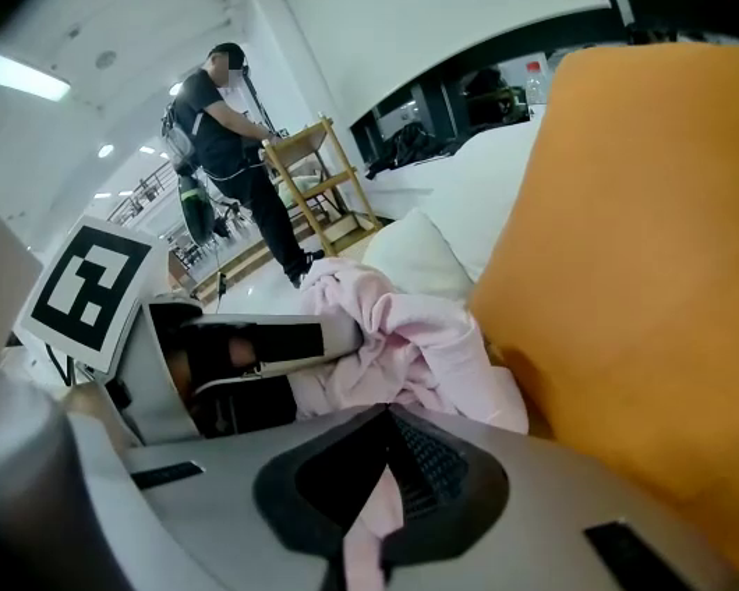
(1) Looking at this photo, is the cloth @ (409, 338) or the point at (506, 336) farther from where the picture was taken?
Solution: the point at (506, 336)
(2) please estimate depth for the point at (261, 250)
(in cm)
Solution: about 235.0 centimetres
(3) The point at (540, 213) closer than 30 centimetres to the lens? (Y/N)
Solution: Y
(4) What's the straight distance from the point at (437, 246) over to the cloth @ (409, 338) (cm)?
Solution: about 25.6 centimetres
